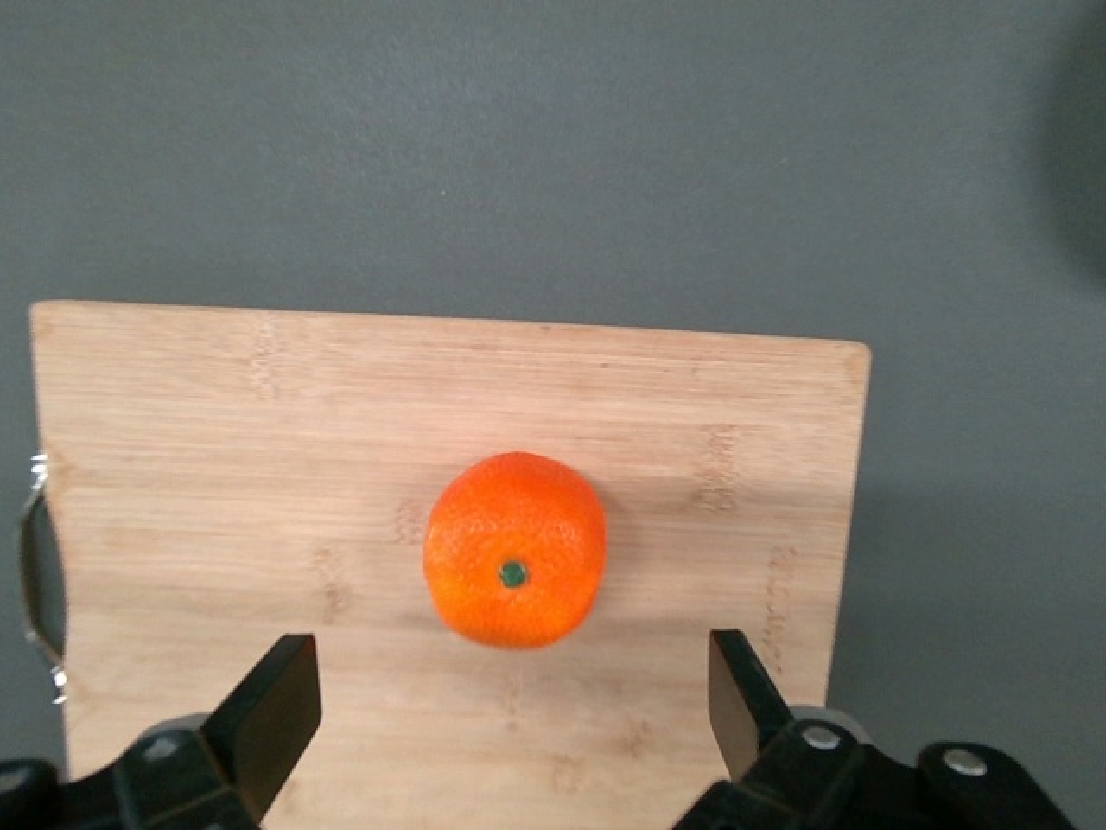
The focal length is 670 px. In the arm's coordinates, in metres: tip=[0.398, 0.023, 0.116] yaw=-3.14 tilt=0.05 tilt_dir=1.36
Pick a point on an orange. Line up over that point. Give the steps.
Orange: pixel (515, 528)
Where the gripper would land: (529, 585)
Offset right in the image ≈ -0.004 m
Offset up in the image ≈ 0.019 m
Image right, in the arm's axes = (cos(yaw), sin(yaw)) = (cos(-3.14), sin(-3.14)) = (-1.000, -0.002)
Image up, in the arm's axes = (-sin(yaw), cos(yaw)) = (0.002, -1.000)
Move = offset right * image right + offset up * image up = -0.004 * (-1.000, -0.002) + 0.019 * (0.002, -1.000) = (0.004, -0.019) m
Target = tip + move = (0.398, 0.023) + (0.004, -0.019) = (0.402, 0.004) m
Length of the move = sqrt(0.004^2 + (-0.019)^2) = 0.019 m
Lined up before the move (within 0.02 m)? 0.019 < 0.02, so yes
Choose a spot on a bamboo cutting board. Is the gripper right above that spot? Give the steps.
Bamboo cutting board: pixel (251, 462)
Where the gripper would land: (529, 585)
Offset right in the image ≈ -0.116 m
Offset up in the image ≈ 0.032 m
Image right, in the arm's axes = (cos(yaw), sin(yaw)) = (cos(-3.14), sin(-3.14)) = (-1.000, -0.002)
Image up, in the arm's axes = (-sin(yaw), cos(yaw)) = (0.002, -1.000)
Move = offset right * image right + offset up * image up = -0.116 * (-1.000, -0.002) + 0.032 * (0.002, -1.000) = (0.116, -0.032) m
Target = tip + move = (0.398, 0.023) + (0.116, -0.032) = (0.514, -0.009) m
Length of the move = sqrt(0.116^2 + (-0.032)^2) = 0.120 m
Lined up (within 0.02 m)? 0.120 >= 0.02, so no
